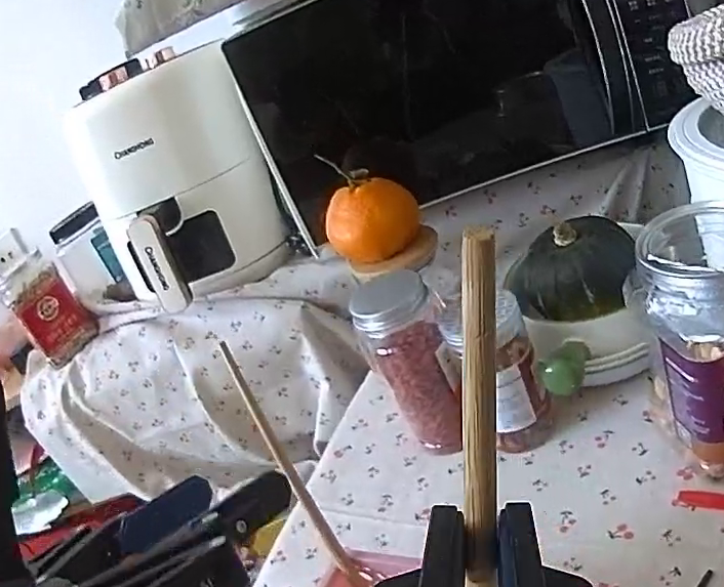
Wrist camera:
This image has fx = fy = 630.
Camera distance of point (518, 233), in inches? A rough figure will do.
approx. 27 inches
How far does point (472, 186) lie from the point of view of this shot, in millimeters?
approx. 634 millimeters
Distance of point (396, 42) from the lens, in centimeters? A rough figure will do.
approx. 57 centimeters
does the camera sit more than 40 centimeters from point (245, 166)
yes
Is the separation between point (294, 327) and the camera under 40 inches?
yes
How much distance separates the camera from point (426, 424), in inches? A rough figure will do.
approx. 19 inches
